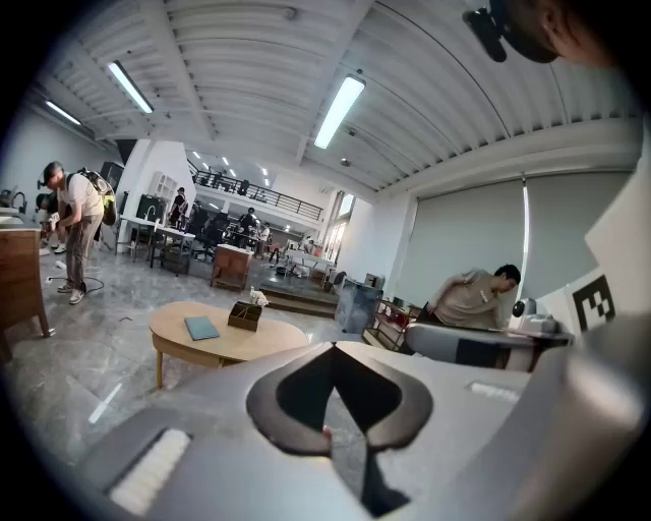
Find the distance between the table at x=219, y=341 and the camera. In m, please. 0.65 meters
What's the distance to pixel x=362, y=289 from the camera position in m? 2.20 meters
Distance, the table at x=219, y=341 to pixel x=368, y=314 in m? 2.03 meters
